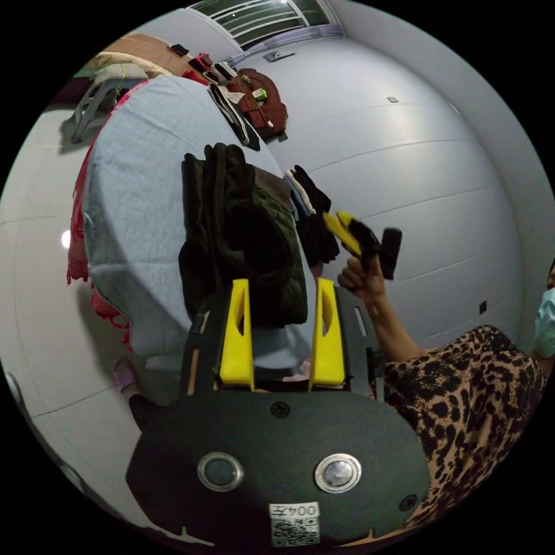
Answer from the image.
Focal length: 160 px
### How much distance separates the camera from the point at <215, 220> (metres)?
Roughly 0.244m.

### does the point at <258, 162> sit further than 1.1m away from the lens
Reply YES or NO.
NO.

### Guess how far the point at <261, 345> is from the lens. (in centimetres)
Roughly 35.8cm.

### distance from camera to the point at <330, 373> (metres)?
Roughly 0.063m.

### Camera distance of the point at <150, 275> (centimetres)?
Roughly 17.4cm.

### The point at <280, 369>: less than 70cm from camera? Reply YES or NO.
YES.

